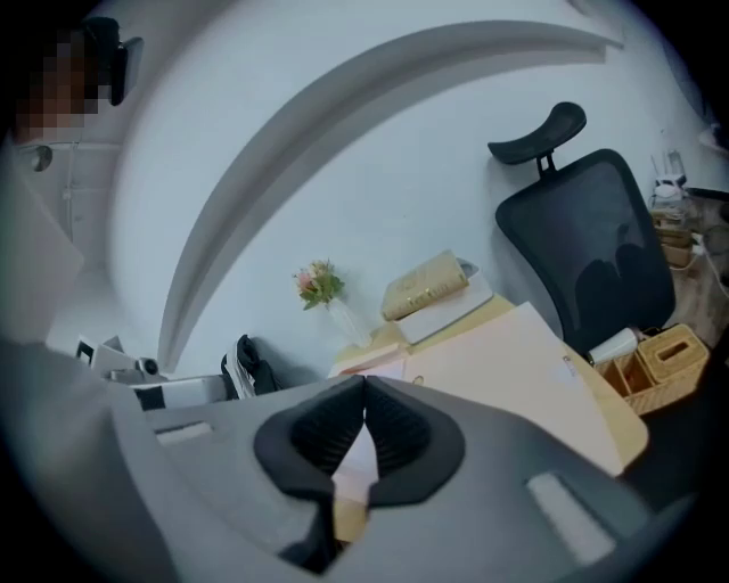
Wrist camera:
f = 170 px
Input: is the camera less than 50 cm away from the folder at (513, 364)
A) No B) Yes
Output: B
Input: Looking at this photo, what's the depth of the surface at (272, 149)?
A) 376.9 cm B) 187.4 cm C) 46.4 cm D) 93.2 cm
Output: C
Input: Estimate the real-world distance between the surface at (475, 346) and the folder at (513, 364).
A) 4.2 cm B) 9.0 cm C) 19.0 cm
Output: B
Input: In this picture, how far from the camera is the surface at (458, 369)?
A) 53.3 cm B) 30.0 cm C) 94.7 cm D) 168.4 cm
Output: B
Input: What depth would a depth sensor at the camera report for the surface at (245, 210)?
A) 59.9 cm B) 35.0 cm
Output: A
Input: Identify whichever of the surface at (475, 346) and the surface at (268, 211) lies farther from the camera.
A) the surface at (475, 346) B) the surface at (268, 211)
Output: B
